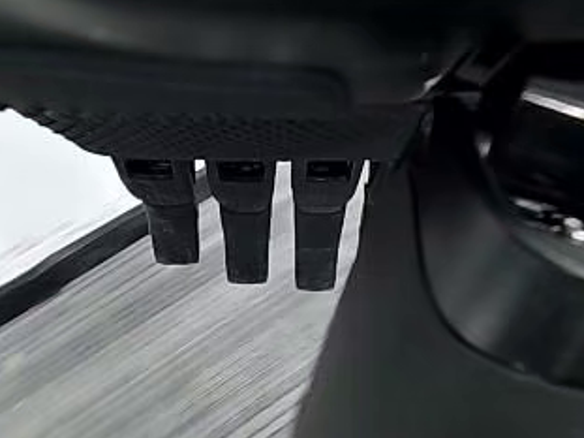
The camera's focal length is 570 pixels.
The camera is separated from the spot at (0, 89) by 6 cm.
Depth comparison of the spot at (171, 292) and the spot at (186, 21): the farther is the spot at (171, 292).
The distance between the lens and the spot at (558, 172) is 6 cm.
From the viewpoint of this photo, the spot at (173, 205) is 13 cm away.
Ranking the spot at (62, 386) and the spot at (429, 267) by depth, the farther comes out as the spot at (62, 386).
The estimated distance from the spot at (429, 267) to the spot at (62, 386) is 56 cm.
